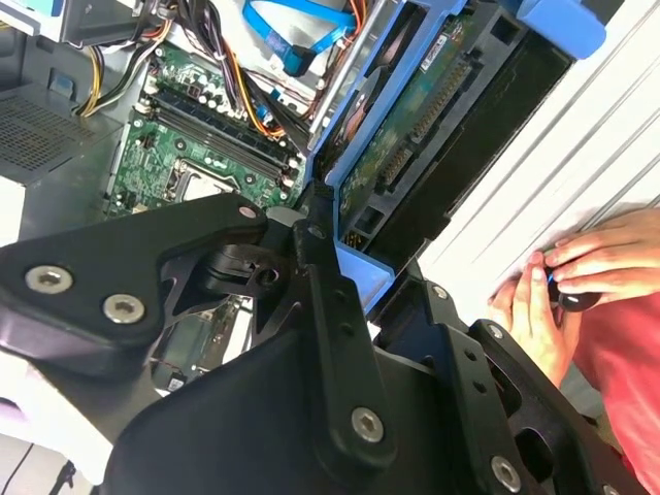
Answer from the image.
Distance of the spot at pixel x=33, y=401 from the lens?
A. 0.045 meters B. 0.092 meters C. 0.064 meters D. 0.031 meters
C

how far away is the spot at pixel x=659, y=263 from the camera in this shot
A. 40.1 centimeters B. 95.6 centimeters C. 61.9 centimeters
A

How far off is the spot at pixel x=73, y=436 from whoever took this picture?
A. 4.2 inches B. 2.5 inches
B

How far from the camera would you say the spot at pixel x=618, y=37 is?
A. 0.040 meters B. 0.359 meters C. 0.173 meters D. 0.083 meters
B

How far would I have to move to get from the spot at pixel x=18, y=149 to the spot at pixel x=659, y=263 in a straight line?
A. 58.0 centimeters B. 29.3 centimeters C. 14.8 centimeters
A

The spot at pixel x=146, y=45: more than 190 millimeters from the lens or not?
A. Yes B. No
A

